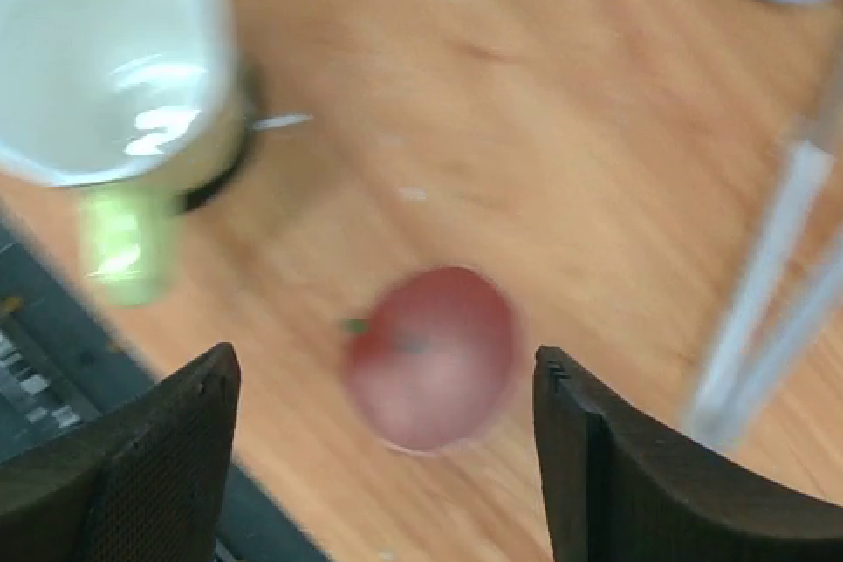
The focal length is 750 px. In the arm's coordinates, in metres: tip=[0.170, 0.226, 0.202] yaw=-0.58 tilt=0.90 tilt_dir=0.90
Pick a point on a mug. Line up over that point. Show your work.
Mug: at (68, 18)
Where the gripper would land: (358, 322)
Gap right in the image ≈ -0.098 m
Gap up in the image ≈ 0.104 m
Image right, in the arm's axes = (cos(yaw), sin(yaw)) = (cos(-0.58), sin(-0.58)) = (0.836, -0.548)
Image up, in the arm's axes = (-sin(yaw), cos(yaw)) = (0.548, 0.836)
Move = gap right * image right + gap up * image up = -0.098 * (0.836, -0.548) + 0.104 * (0.548, 0.836) = (-0.025, 0.141) m
Target = tip + move = (0.170, 0.226) + (-0.025, 0.141) = (0.145, 0.367) m
Distance to move = sqrt((-0.025)^2 + 0.141^2) = 0.143 m
Already lined up (within 0.02 m)? 0.143 >= 0.02, so no
